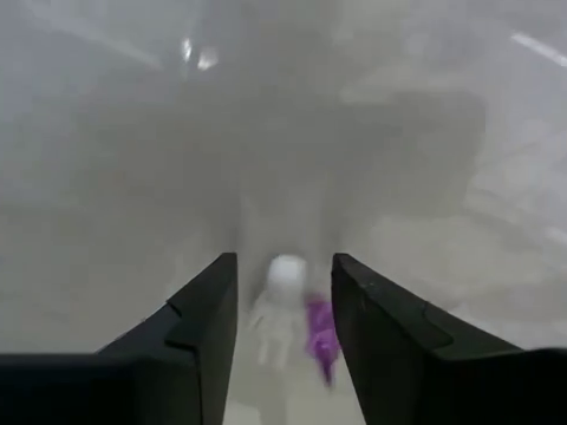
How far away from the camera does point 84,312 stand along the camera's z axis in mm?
115

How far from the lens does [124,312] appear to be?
115 mm

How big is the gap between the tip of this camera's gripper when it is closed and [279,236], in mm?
12

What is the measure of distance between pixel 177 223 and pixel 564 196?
0.104 meters

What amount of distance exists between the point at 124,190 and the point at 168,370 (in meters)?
0.068

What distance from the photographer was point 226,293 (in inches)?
3.17

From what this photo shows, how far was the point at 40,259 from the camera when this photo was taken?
0.106 meters

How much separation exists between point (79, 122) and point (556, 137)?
11.8 centimetres

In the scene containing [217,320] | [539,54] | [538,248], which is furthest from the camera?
[538,248]

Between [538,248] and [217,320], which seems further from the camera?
[538,248]

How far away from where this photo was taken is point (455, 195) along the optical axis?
0.105 meters

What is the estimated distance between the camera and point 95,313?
0.115m

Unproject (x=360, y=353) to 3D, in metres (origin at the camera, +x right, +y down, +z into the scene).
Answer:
(0.017, 0.032, 0.087)

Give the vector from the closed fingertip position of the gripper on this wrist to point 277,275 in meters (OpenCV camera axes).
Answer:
(-0.005, 0.000, 0.000)

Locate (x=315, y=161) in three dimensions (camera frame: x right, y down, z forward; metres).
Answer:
(0.008, -0.013, 0.099)

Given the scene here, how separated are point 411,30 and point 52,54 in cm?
8.1

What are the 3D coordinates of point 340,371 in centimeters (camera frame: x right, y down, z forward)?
(1.9, 5.3, 13.0)

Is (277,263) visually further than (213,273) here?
Yes

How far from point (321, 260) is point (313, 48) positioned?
0.183 ft

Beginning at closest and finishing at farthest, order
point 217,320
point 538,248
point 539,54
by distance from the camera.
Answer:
point 217,320 < point 539,54 < point 538,248

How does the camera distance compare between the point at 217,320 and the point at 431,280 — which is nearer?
the point at 217,320

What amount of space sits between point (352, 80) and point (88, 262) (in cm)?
8.7

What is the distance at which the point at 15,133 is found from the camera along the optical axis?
0.091 metres

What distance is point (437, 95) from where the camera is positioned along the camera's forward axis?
9.3cm

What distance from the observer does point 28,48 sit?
8.3 centimetres

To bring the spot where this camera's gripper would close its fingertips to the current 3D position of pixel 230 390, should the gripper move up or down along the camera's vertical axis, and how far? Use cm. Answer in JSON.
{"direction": "down", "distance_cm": 4.4}

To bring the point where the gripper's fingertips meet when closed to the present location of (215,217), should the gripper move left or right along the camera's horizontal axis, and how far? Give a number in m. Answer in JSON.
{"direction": "left", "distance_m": 0.021}
